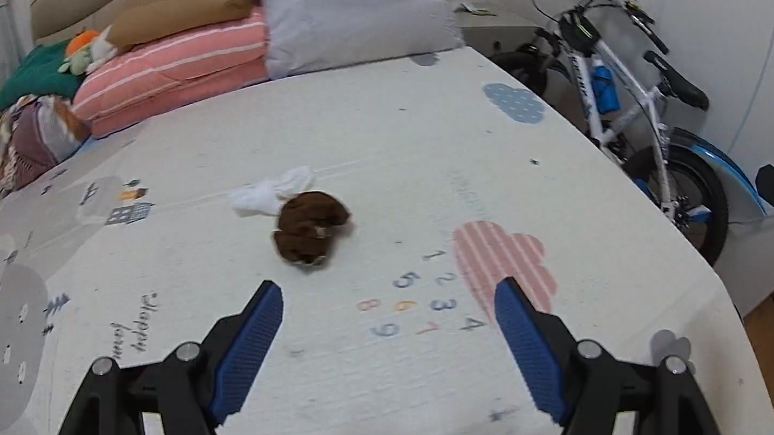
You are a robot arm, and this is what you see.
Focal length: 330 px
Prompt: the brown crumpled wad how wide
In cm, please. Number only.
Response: 6.9

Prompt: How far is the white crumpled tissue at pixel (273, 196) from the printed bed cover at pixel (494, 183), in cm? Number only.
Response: 30.6

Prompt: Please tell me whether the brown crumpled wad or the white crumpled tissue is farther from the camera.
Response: white crumpled tissue

